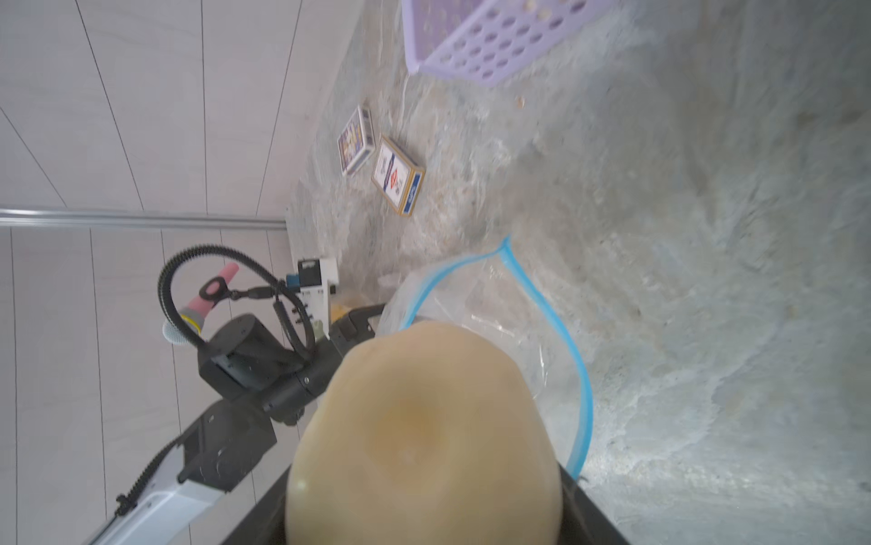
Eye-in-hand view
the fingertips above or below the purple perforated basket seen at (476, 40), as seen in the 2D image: below
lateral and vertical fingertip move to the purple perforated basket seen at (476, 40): 33 mm to the right; 134 mm up
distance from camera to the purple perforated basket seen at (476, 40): 201 mm
